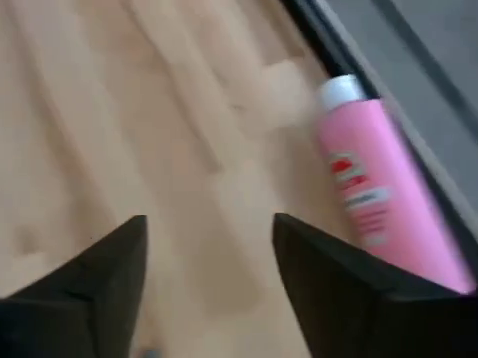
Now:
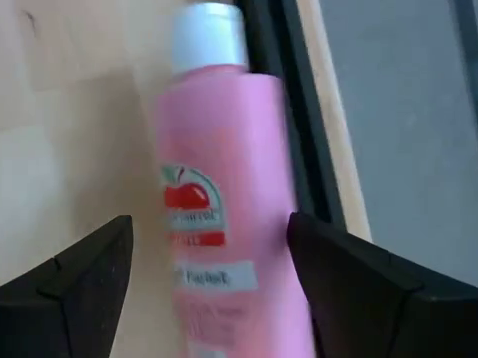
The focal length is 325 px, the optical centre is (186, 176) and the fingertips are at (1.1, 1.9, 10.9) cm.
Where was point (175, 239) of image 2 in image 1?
[339, 188]
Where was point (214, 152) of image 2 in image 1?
[359, 137]
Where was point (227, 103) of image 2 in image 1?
[361, 114]
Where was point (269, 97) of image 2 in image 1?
[380, 108]
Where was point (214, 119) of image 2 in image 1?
[357, 122]
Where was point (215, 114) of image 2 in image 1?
[357, 120]
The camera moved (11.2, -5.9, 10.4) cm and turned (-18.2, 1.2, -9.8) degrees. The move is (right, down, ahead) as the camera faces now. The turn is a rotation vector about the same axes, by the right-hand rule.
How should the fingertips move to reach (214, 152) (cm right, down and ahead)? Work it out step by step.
In image 1: (359, 137)
Lens distortion: small
Corrected for the turn = (359, 137) rotated by (18.2, -1.2, 9.8) degrees = (377, 59)
Disparity in x = 377 - 214 = 163 px
Pixels from centre = 377 - 186 = 191 px
Depth = (focal length · move right - pixels from centre · move ahead) / disparity = (325 · 11.2 - 191 · 10.4) / 163 = (3640 - 1986.4) / 163 = 1653.6 / 163 = 10.1 cm
Right of the camera = (x - centre x) · depth / focal length = (214 - 186) · 10.1 / 325 = 0.9 cm
Down from the camera = (y - centre y) · depth / focal length = (152 - 176) · 10.1 / 325 = -0.7 cm
Offset = (right, down, depth) - fingertips = (0.9, -0.7, 10.1) - (1.1, 1.9, 10.9) = (-0.2, -2.6, -0.8) cm
Would closing now pinch that exact spot? no
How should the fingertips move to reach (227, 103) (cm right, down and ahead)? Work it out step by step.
In image 1: (361, 114)
Lens distortion: small
Corrected for the turn = (361, 114) rotated by (18.2, -1.2, 9.8) degrees = (388, 33)
Disparity in x = 388 - 227 = 161 px
Pixels from centre = 388 - 186 = 202 px
Depth = (focal length · move right - pixels from centre · move ahead) / disparity = (325 · 11.2 - 202 · 10.4) / 161 = (3640 - 2100.8) / 161 = 1539.2 / 161 = 9.6 cm
Right of the camera = (x - centre x) · depth / focal length = (227 - 186) · 9.6 / 325 = 1.2 cm
Down from the camera = (y - centre y) · depth / focal length = (103 - 176) · 9.6 / 325 = -2.2 cm
Offset = (right, down, depth) - fingertips = (1.2, -2.2, 9.6) - (1.1, 1.9, 10.9) = (0.1, -4.1, -1.3) cm
Would closing now pinch that exact spot? no
